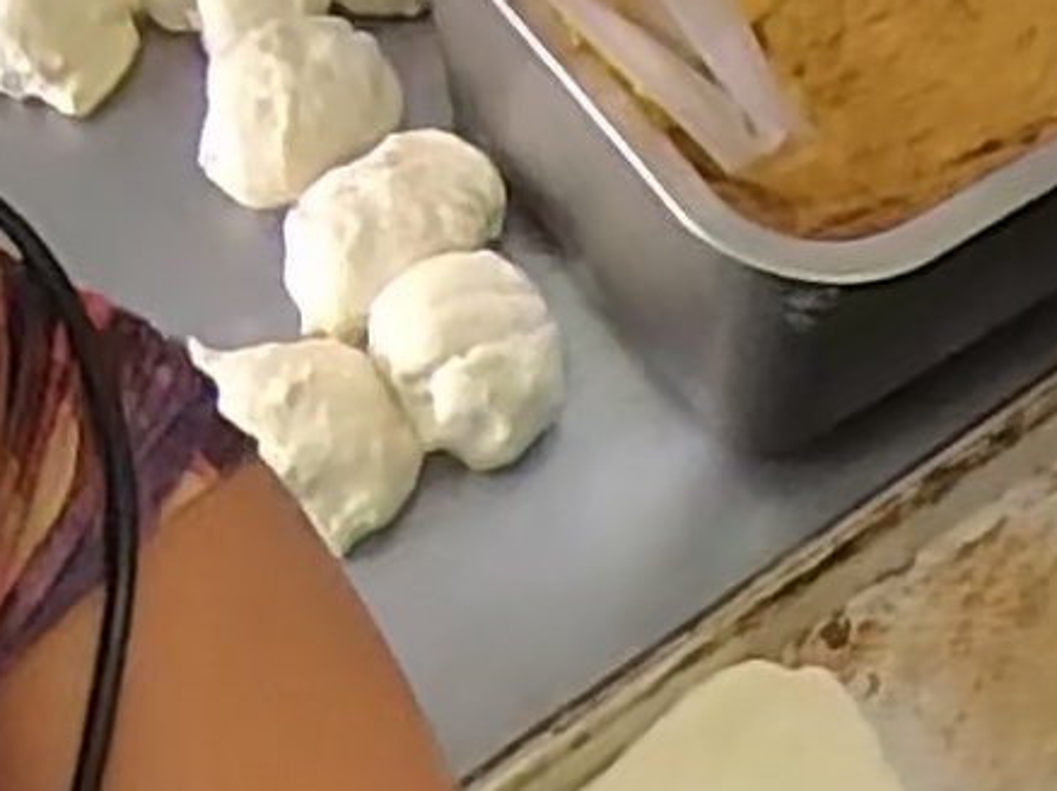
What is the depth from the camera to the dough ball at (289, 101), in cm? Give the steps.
Edges: (199, 166), (377, 42)
Physical size across the view ≈ 8.1 cm
Apparent size = √((377 − 199)² + (166 − 42)²) = 217 px
Focal length ≈ 1730 px
Depth = focal length × physical size / apparent size = 1730 × 8.1 / 217 = 64.6 cm
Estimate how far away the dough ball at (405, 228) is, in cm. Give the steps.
Edges: (288, 294), (486, 154)
Physical size across the view ≈ 8.7 cm
Apparent size = √((486 − 288)² + (294 − 154)²) = 242 px
Depth = focal length × physical size / apparent size = 1730 × 8.7 / 242 = 62.2 cm
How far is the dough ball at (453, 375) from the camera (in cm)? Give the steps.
Edges: (416, 264), (527, 452)
Physical size across the view ≈ 7.7 cm
Apparent size = √((527 − 416)² + (452 − 264)²) = 218 px
Depth = focal length × physical size / apparent size = 1730 × 7.7 / 218 = 61.1 cm
